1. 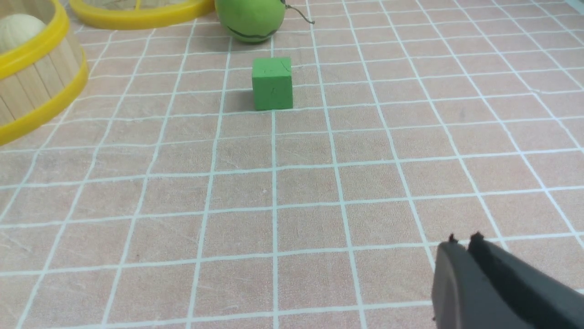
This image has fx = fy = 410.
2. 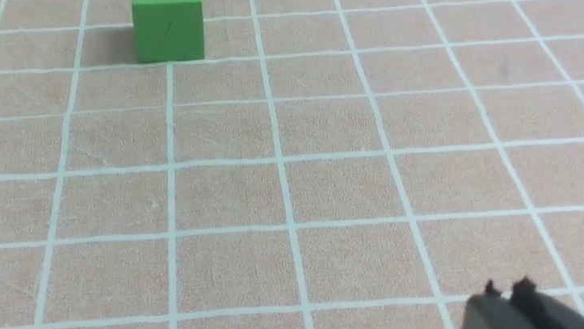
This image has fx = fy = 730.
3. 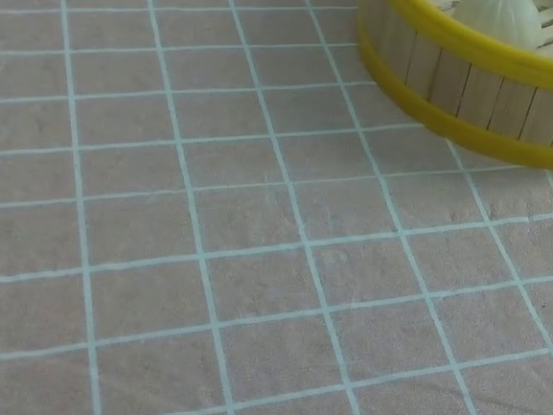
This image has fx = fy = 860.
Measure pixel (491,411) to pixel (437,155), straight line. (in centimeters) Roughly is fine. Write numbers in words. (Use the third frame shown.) Seventeen centimetres
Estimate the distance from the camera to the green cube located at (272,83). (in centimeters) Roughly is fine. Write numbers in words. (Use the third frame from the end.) Thirty-seven centimetres
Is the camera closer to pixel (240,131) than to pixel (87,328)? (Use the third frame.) No
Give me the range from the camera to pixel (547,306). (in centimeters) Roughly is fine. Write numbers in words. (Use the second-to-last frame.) Eleven centimetres
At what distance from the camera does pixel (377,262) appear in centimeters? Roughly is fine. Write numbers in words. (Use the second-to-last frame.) Twenty-nine centimetres
